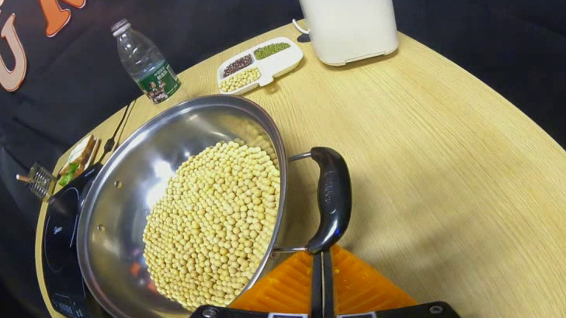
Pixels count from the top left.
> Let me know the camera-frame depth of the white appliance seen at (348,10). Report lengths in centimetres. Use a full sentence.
Along the camera's viewing axis, the white appliance seen at (348,10) is 24.5 centimeters out.
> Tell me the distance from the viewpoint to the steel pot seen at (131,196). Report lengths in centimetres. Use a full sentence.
The steel pot seen at (131,196) is at a depth of 28.6 centimeters.
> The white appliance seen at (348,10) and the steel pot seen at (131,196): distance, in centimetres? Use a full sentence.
The actual distance between the white appliance seen at (348,10) and the steel pot seen at (131,196) is close to 38.8 centimeters.
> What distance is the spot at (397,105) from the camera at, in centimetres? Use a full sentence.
From the look of it, the spot at (397,105) is 24.8 centimeters from the camera.
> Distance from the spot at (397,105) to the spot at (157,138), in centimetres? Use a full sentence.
The actual distance between the spot at (157,138) and the spot at (397,105) is close to 30.1 centimeters.
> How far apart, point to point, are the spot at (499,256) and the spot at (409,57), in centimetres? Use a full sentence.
As the crow flies, the spot at (499,256) to the spot at (409,57) is 30.5 centimeters.
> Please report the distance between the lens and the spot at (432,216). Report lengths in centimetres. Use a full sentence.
The spot at (432,216) lies at roughly 16.4 centimeters from the camera.
